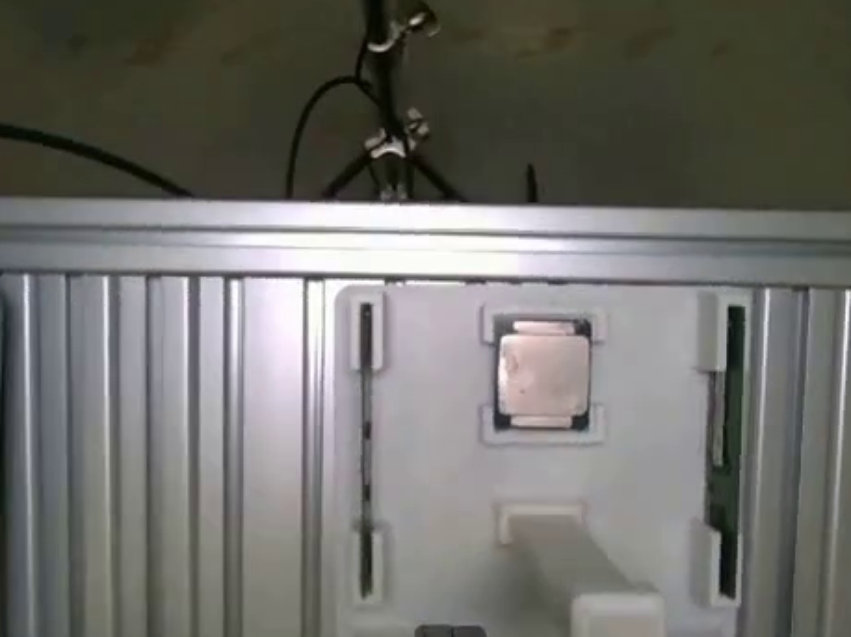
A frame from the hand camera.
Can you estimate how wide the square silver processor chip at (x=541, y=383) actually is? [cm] about 4.3 cm
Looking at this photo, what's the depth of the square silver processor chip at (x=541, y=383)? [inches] about 13.4 in
